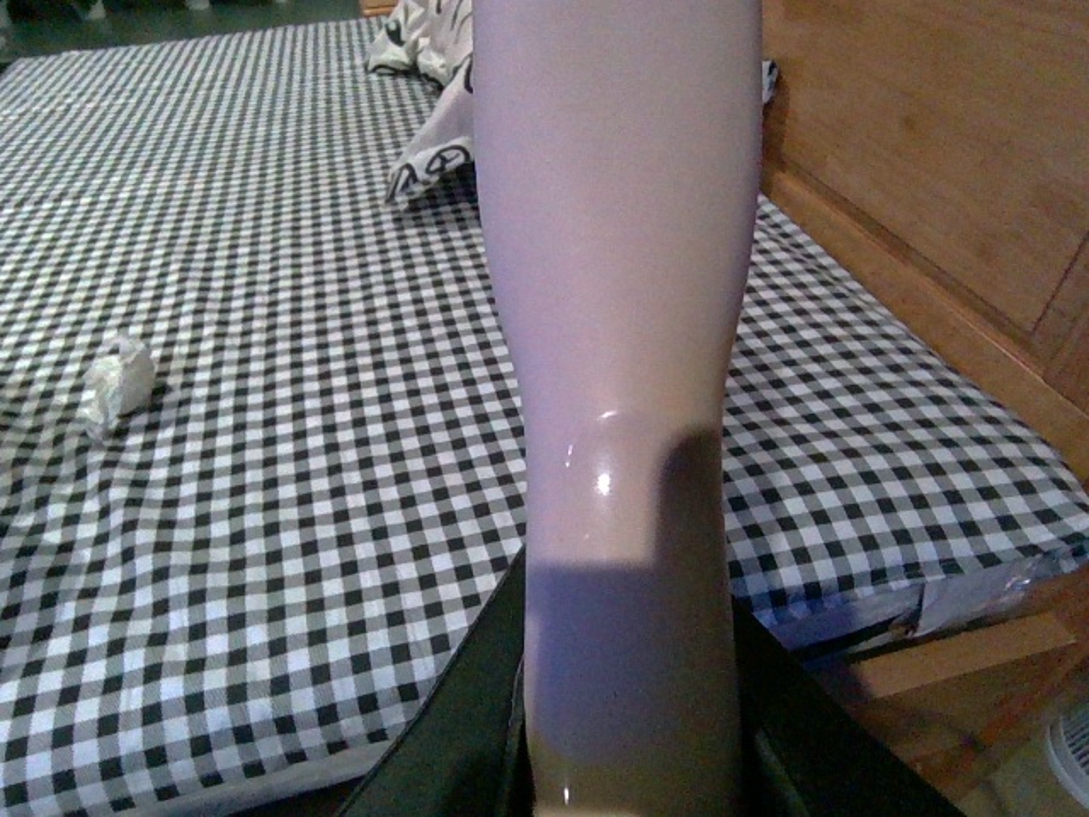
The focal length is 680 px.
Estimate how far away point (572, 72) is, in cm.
8.8
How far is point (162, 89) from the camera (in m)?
1.10
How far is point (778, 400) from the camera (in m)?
0.50
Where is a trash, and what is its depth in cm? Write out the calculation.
Location: (123, 373)
Edge pixels: (81, 419), (148, 352)
Size in the image = √((148 − 81)² + (419 − 352)²) = 95 px
Actual size ≈ 7.1 cm
Distance from the camera = focal length × actual size / size in the image = 680 × 7.1 / 95 = 50.8 cm
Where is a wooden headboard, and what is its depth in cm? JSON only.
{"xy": [928, 137], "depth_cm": 53.8}
